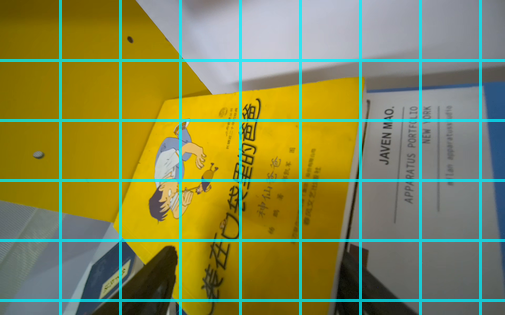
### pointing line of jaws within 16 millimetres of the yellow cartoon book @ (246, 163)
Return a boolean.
false

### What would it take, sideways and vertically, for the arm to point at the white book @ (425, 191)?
102 millimetres to the right / 24 millimetres up

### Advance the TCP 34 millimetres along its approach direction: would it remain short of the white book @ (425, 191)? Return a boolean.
false

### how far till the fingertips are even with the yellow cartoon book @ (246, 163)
44 millimetres

